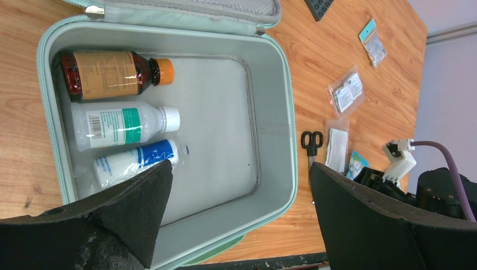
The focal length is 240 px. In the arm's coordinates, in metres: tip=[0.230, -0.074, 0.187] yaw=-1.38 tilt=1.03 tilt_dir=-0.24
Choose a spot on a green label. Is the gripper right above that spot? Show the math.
Green label: at (133, 126)
Spot straight below the gripper: (165, 151)
Gap right in the image ≈ -0.037 m
Gap up in the image ≈ 0.026 m
Image right, in the arm's axes = (cos(yaw), sin(yaw)) = (cos(-1.38), sin(-1.38)) = (0.190, -0.982)
Image up, in the arm's axes = (-sin(yaw), cos(yaw)) = (0.982, 0.190)
Move = gap right × image right + gap up × image up = -0.037 × (0.190, -0.982) + 0.026 × (0.982, 0.190) = (0.019, 0.041) m
Goal = tip + move = (0.230, -0.074) + (0.019, 0.041) = (0.249, -0.033) m
Length of the move = √(0.019² + 0.041²) = 0.045 m
Lined up (within 0.02 m)? 0.045 ≥ 0.02, so no
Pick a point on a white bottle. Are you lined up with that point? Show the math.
White bottle: at (111, 124)
Spot straight below the gripper: (165, 151)
Gap right in the image ≈ -0.056 m
Gap up in the image ≈ 0.028 m
Image right, in the arm's axes = (cos(yaw), sin(yaw)) = (cos(-1.38), sin(-1.38)) = (0.190, -0.982)
Image up, in the arm's axes = (-sin(yaw), cos(yaw)) = (0.982, 0.190)
Move = gap right × image right + gap up × image up = -0.056 × (0.190, -0.982) + 0.028 × (0.982, 0.190) = (0.017, 0.060) m
Goal = tip + move = (0.230, -0.074) + (0.017, 0.060) = (0.247, -0.014) m
Length of the move = √(0.017² + 0.060²) = 0.062 m
Lined up (within 0.02 m)? 0.062 ≥ 0.02, so no
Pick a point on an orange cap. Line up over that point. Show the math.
Orange cap: at (166, 67)
Spot straight below the gripper: (165, 151)
Gap right in the image ≈ -0.005 m
Gap up in the image ≈ 0.091 m
Image right, in the arm's axes = (cos(yaw), sin(yaw)) = (cos(-1.38), sin(-1.38)) = (0.190, -0.982)
Image up, in the arm's axes = (-sin(yaw), cos(yaw)) = (0.982, 0.190)
Move = gap right × image right + gap up × image up = -0.005 × (0.190, -0.982) + 0.091 × (0.982, 0.190) = (0.088, 0.022) m
Goal = tip + move = (0.230, -0.074) + (0.088, 0.022) = (0.318, -0.052) m
Length of the move = √(0.088² + 0.022²) = 0.091 m
Lined up before the move (within 0.02 m)? 0.091 ≥ 0.02, so no
